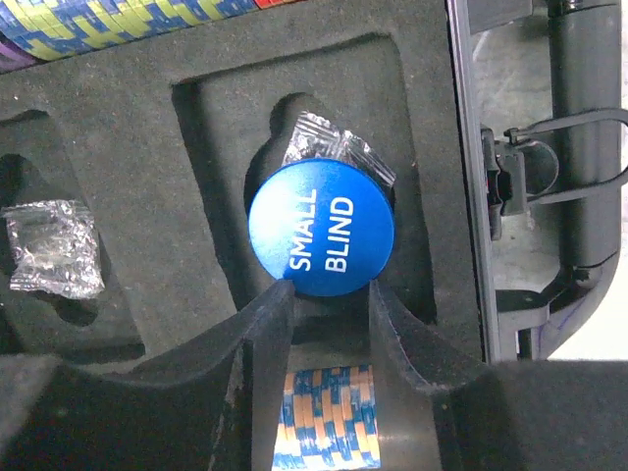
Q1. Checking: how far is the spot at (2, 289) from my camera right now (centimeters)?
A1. Its depth is about 18.0 cm.

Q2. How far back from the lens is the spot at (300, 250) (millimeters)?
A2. That's 137 mm.

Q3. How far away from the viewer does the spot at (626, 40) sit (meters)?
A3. Estimated at 0.144 m.

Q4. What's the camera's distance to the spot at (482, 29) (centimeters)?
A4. About 10.9 cm.

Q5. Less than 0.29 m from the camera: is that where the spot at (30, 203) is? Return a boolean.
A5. True

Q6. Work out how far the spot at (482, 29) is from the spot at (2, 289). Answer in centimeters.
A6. Around 19.9 cm, point to point.

